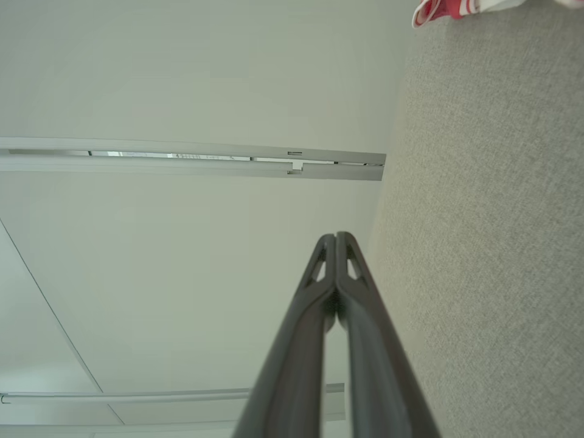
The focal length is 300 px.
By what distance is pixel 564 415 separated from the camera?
12.1 cm

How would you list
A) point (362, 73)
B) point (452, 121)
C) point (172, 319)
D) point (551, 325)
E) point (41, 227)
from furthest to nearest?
point (172, 319) → point (41, 227) → point (362, 73) → point (452, 121) → point (551, 325)

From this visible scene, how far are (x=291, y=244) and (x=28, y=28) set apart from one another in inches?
28.32

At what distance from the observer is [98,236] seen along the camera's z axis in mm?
820

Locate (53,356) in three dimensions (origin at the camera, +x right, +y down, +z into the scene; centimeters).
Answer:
(-78.7, 45.4, 105.3)

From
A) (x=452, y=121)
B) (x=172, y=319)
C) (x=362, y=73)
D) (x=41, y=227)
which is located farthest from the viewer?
(x=172, y=319)

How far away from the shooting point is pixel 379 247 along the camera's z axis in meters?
0.40

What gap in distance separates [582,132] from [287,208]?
0.70 m

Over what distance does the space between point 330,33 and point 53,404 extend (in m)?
1.58

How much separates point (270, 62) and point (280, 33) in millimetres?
58

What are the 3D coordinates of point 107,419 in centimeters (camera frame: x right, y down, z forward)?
(-74.0, 81.0, 126.5)

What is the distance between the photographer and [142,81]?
2.151 feet

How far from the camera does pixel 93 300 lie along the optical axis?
36.53 inches

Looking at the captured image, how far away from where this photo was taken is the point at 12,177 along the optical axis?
74.0 centimetres

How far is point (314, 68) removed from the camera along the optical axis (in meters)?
0.64

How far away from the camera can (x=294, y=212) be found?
80.9cm

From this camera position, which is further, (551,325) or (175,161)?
(175,161)

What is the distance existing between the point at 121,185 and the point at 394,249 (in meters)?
0.68

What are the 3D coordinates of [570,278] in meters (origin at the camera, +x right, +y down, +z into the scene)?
(0.126, 0.027, 0.120)

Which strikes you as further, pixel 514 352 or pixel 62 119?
pixel 62 119

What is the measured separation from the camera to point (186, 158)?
0.73m

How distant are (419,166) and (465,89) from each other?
0.284ft

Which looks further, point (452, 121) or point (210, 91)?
point (210, 91)
